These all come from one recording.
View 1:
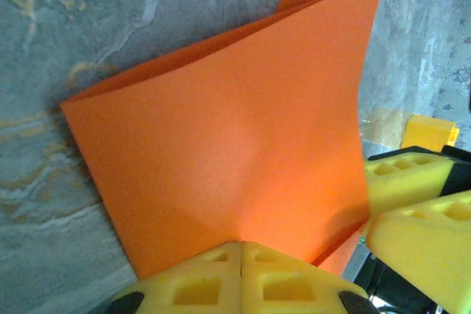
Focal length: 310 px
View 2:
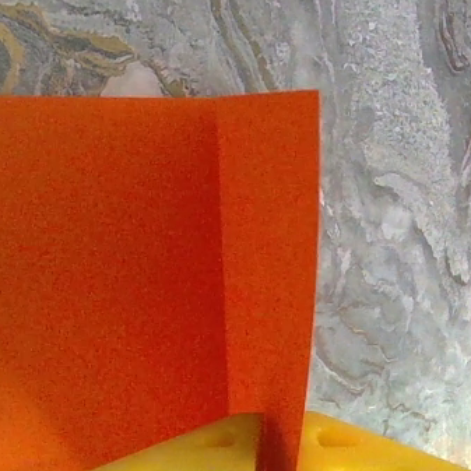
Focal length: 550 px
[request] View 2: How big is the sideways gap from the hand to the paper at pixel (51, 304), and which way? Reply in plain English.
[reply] Maybe 1.9 inches to the left.
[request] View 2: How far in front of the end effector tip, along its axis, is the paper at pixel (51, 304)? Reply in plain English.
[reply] Roughly 1.1 inches.
